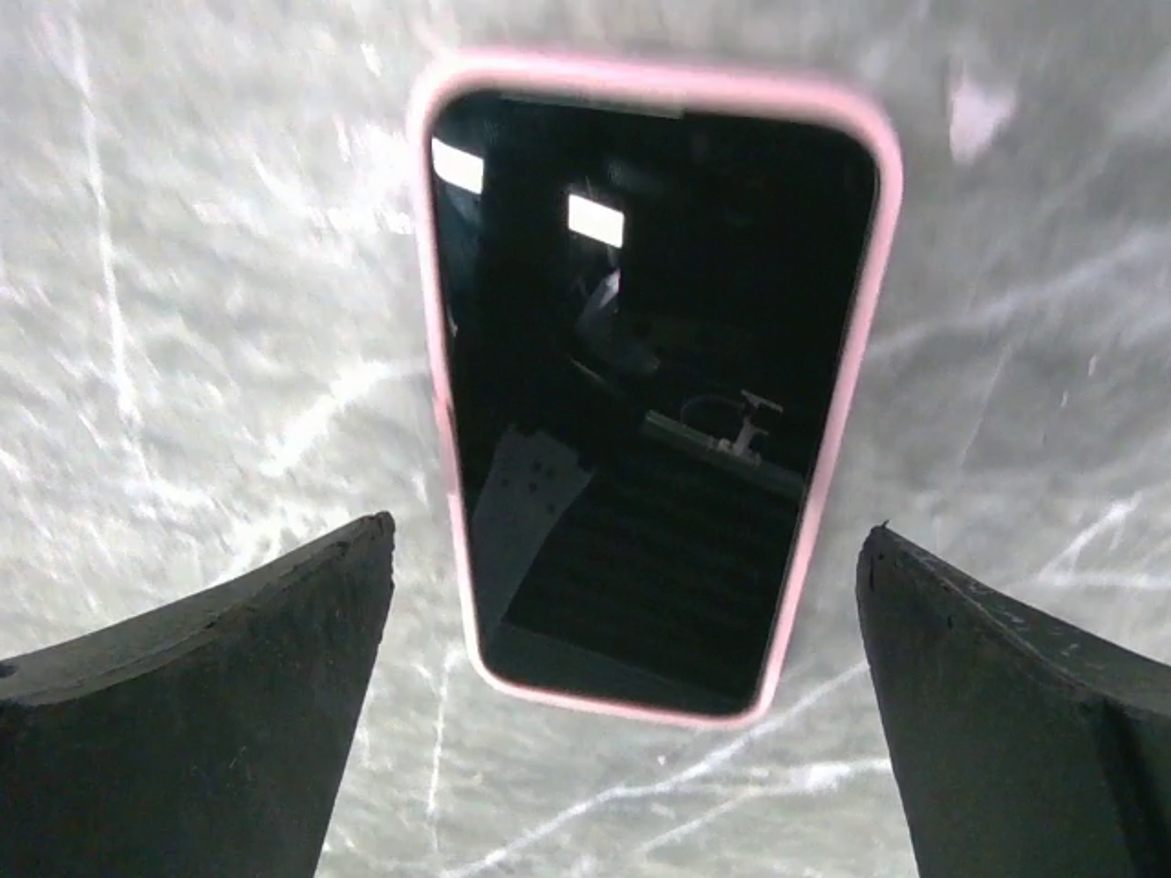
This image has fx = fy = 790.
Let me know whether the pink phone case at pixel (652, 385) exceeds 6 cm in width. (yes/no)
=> Yes
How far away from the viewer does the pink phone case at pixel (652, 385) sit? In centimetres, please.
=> Around 14.7 cm
